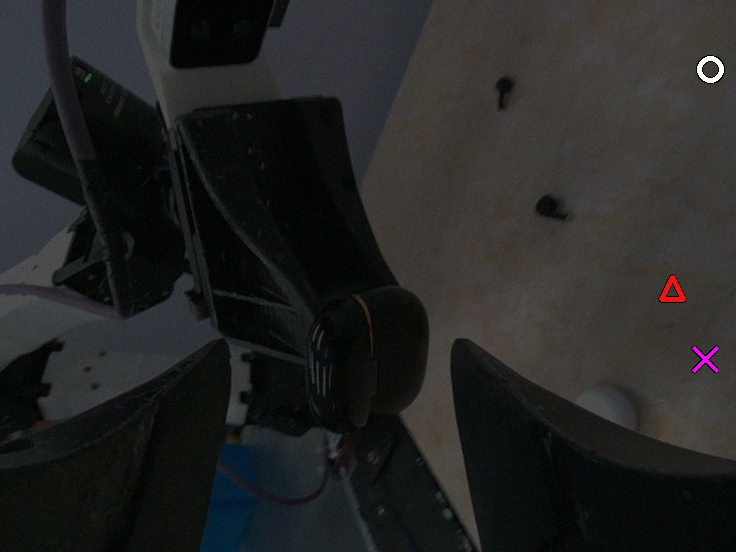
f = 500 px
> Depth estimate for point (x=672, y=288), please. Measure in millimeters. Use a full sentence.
Point (x=672, y=288) appears at a camera distance of 309 millimeters.
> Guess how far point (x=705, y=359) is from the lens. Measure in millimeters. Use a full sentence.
The distance from the camera to point (x=705, y=359) is 283 millimeters.
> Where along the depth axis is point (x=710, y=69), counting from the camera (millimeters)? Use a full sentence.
Point (x=710, y=69) is at a depth of 317 millimeters.
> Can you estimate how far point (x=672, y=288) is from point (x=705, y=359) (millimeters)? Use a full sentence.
Point (x=705, y=359) and point (x=672, y=288) sit about 47 millimeters from each other.
